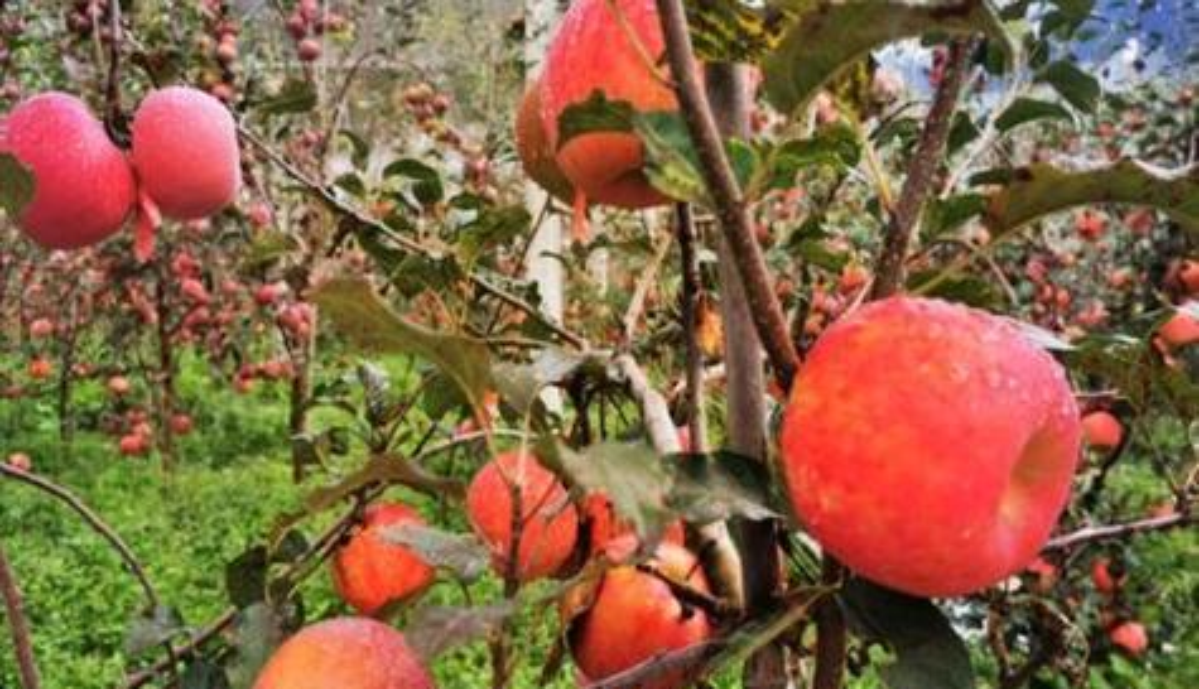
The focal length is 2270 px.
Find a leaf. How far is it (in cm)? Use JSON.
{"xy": [405, 336], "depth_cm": 74.1}
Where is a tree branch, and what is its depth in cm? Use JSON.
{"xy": [922, 170], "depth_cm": 72.8}
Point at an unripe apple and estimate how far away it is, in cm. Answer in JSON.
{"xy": [930, 445], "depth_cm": 68.6}
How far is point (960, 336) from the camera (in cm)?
69.9
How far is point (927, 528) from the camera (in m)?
0.685
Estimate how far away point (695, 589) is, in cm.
80.7
